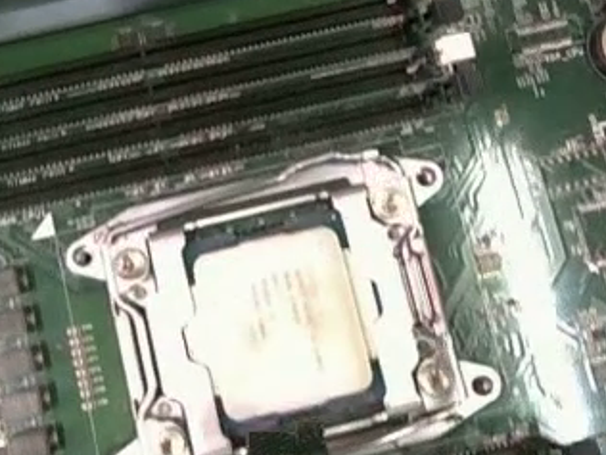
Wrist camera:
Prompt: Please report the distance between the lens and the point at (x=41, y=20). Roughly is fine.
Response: 202 millimetres

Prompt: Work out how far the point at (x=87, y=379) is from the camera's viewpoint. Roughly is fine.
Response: 197 millimetres

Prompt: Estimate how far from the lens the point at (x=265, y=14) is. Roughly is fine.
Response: 209 millimetres

